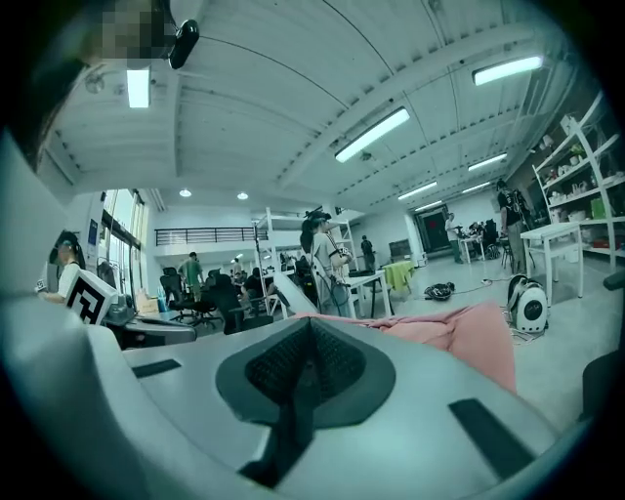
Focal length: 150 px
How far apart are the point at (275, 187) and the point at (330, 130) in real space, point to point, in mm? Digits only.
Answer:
1635
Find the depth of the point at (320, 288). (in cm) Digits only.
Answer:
114.9
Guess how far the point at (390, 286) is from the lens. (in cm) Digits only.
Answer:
233.9
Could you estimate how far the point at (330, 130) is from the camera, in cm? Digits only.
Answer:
178.1
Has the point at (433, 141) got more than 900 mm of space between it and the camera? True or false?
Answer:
true
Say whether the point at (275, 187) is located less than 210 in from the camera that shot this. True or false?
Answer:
true
